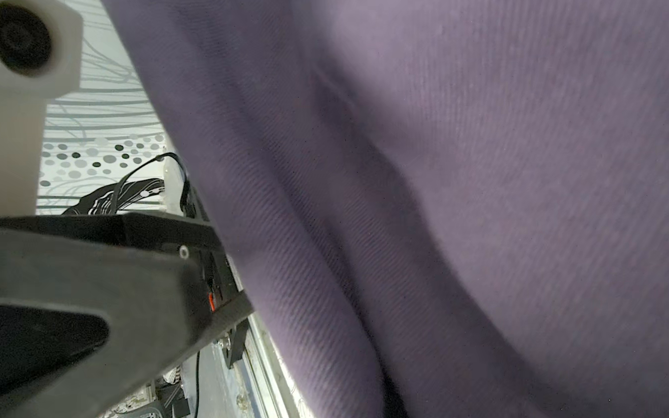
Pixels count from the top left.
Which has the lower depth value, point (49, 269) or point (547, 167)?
point (547, 167)
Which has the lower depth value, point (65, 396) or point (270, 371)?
point (65, 396)
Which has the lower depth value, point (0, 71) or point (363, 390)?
point (363, 390)
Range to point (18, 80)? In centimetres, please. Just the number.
12.1
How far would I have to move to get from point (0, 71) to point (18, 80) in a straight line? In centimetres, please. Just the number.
0.5
